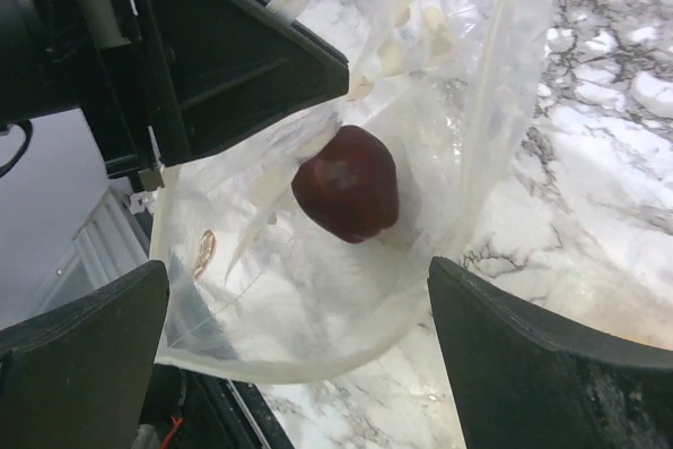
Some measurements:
end effector approach distance the bag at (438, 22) = 30.1 centimeters
the bag sideways correction = right by 11.9 centimeters
